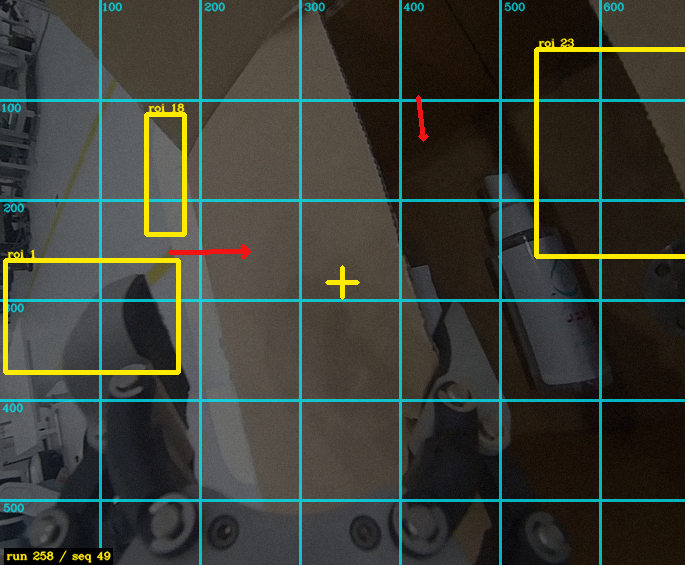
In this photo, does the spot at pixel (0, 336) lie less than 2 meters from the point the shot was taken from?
nope
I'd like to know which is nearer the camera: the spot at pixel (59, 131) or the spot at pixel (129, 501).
spot at pixel (129, 501)
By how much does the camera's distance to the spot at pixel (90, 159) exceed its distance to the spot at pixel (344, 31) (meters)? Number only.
2.23
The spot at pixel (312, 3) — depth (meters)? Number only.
0.14
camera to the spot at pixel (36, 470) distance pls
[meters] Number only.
2.81
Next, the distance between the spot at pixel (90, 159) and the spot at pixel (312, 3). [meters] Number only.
3.11
